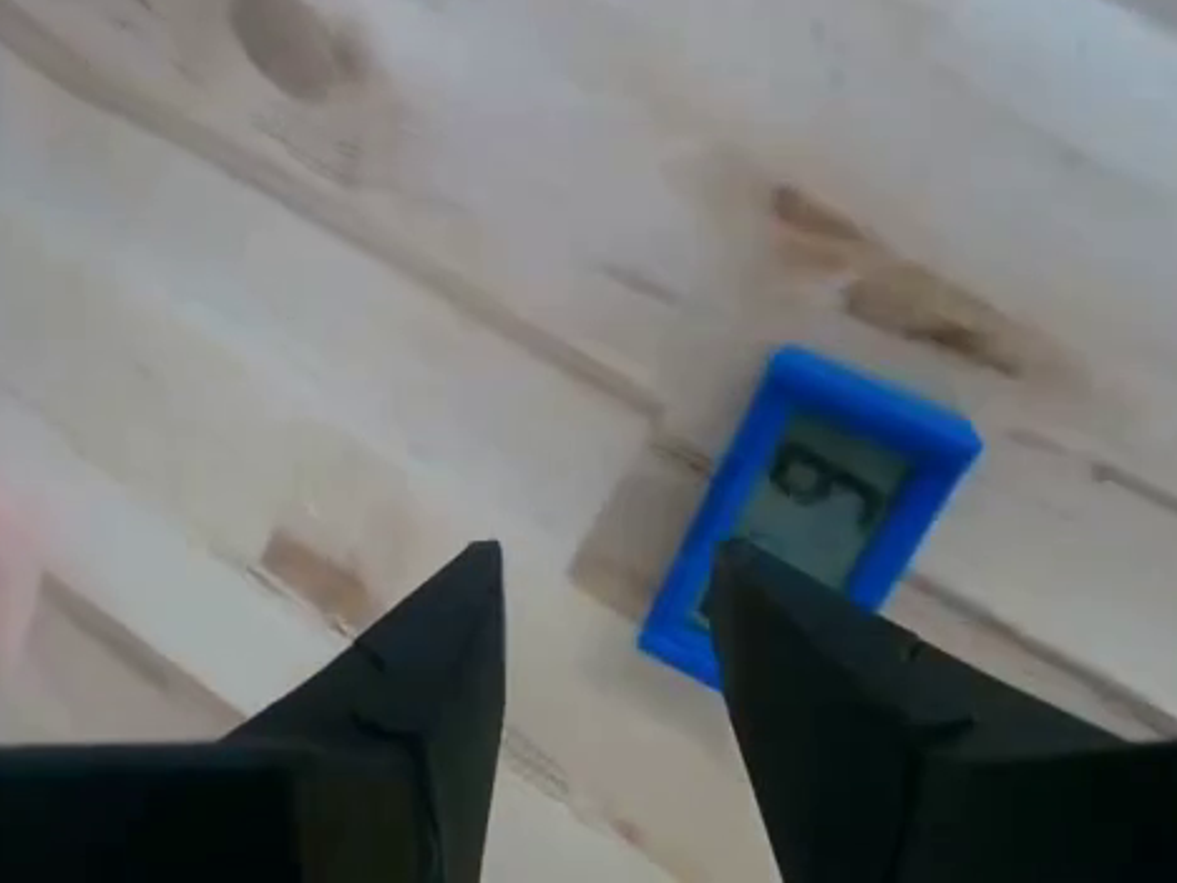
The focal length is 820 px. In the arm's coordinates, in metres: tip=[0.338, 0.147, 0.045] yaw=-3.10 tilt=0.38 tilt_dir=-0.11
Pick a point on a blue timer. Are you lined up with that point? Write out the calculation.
Blue timer: pixel (813, 511)
Where the gripper would land: (702, 448)
Offset right in the image ≈ 0.021 m
Offset up in the image ≈ -0.011 m
Image right, in the arm's axes = (cos(yaw), sin(yaw)) = (cos(-3.10), sin(-3.10)) = (-0.999, -0.042)
Image up, in the arm's axes = (-sin(yaw), cos(yaw)) = (0.042, -0.999)
Move = offset right × image right + offset up × image up = 0.021 × (-0.999, -0.042) + (-0.011) × (0.042, -0.999) = (-0.021, 0.010) m
Goal = tip + move = (0.338, 0.147) + (-0.021, 0.010) = (0.317, 0.157) m
Length of the move = √((-0.021)² + 0.010²) = 0.023 m
Lined up (within 0.02 m)? 0.023 ≥ 0.02, so no
